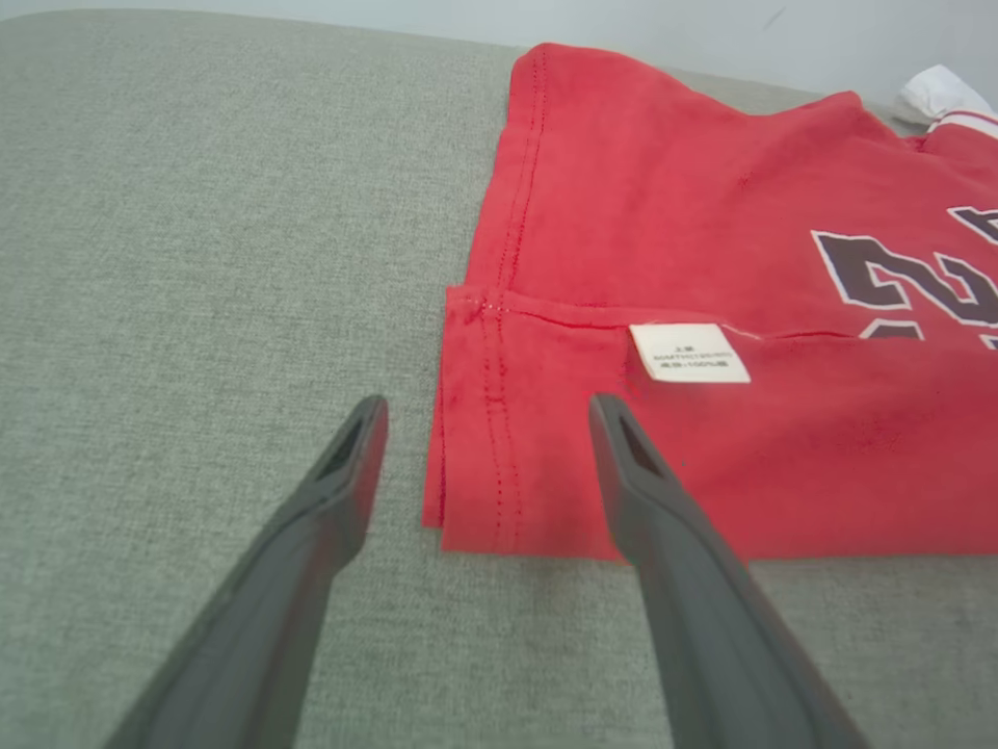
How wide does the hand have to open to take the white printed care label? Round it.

3 centimeters

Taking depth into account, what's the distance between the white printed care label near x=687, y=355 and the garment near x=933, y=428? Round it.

8 centimeters

